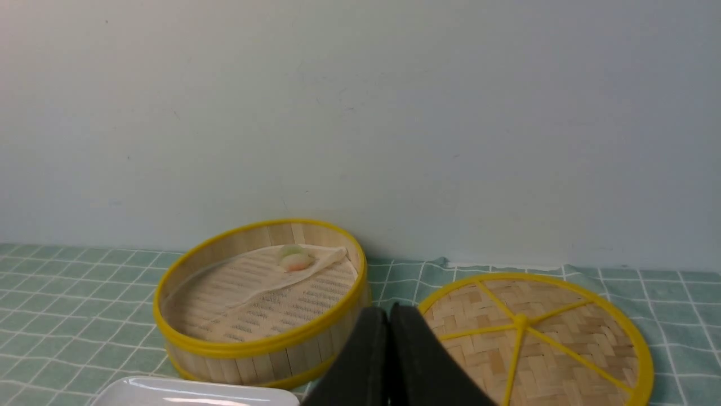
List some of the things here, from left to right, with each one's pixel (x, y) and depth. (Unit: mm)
- bamboo steamer basket: [201, 345]; 547 mm
- bamboo steamer lid: [523, 339]; 535 mm

